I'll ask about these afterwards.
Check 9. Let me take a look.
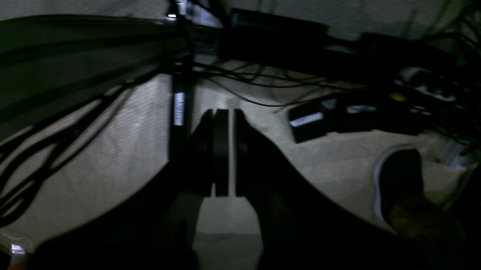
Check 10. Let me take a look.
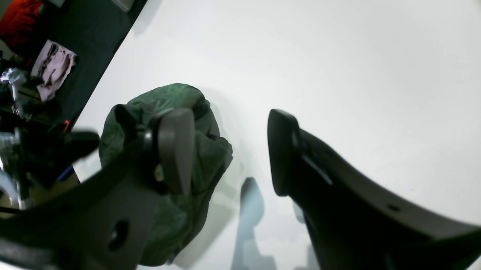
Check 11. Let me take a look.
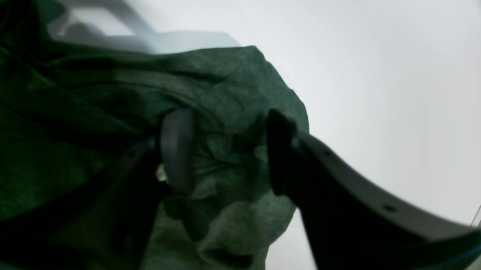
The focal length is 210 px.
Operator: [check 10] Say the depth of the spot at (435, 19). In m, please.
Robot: 0.192
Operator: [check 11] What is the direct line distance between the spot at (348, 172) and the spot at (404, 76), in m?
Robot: 0.170
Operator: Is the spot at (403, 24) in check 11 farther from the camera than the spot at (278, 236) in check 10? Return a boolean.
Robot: false
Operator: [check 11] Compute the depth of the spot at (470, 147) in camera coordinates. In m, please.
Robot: 0.254
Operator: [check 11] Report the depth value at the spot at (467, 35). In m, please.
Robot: 0.177
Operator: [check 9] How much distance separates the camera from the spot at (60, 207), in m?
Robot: 0.745
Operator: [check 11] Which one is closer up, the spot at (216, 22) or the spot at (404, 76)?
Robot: spot at (216, 22)
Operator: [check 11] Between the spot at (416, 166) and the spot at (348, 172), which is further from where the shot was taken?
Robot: spot at (416, 166)
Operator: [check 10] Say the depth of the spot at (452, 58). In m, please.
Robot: 0.178
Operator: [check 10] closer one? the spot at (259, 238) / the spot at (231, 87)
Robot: spot at (259, 238)
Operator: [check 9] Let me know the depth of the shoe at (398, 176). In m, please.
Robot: 0.613
